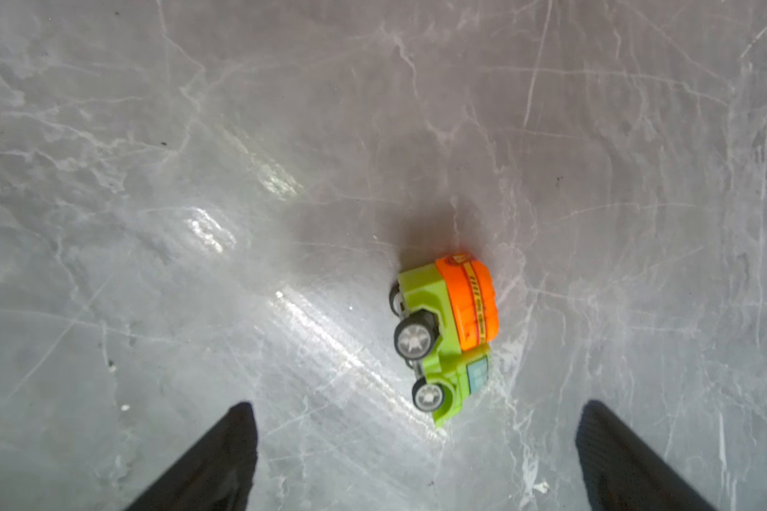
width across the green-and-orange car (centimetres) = 3.6
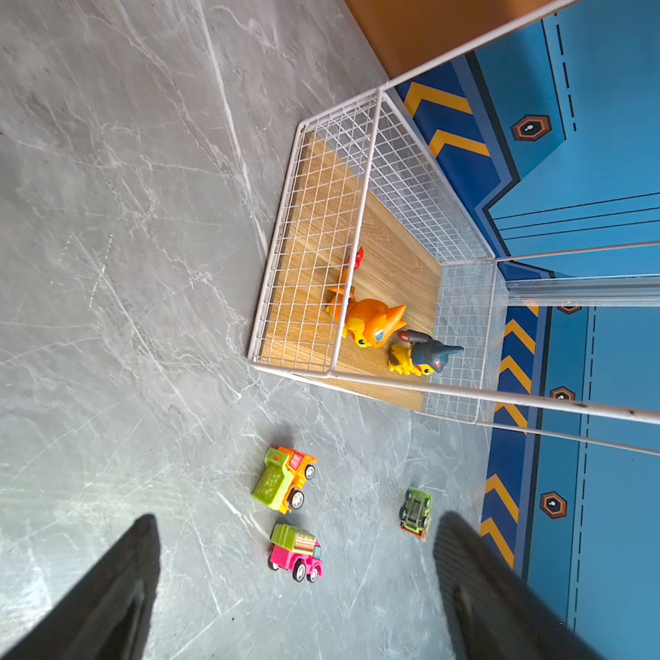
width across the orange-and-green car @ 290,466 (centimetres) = 3.3
